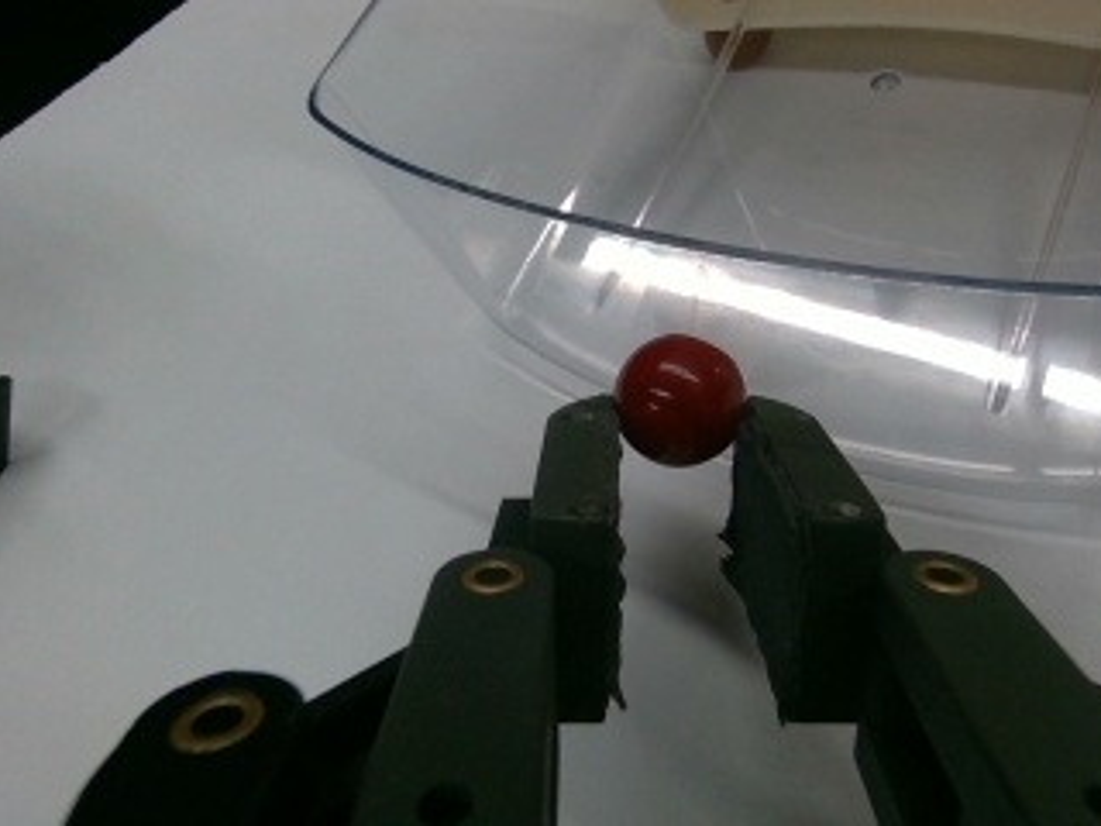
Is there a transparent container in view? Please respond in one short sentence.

Yes, a transparent container is in view.

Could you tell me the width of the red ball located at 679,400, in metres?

0.016 metres

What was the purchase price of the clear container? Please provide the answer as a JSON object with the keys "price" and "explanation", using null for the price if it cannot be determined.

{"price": null, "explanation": "The purchase price of the clear container cannot be determined from the photo."}

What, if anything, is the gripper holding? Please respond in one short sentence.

The gripper is holding a small, shiny red ball between the tips of its fingers.

